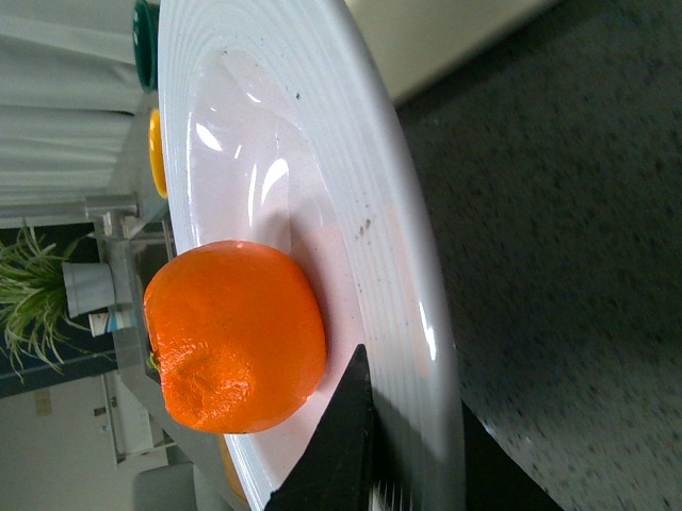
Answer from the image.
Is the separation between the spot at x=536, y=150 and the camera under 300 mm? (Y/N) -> Y.
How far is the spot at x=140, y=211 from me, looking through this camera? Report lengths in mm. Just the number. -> 921
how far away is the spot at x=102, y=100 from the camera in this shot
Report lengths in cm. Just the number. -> 72.0
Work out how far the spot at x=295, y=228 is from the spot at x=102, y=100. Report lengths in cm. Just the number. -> 72.8
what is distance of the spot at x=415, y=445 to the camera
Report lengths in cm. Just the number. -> 6.6
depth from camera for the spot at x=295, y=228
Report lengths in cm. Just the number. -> 16.5
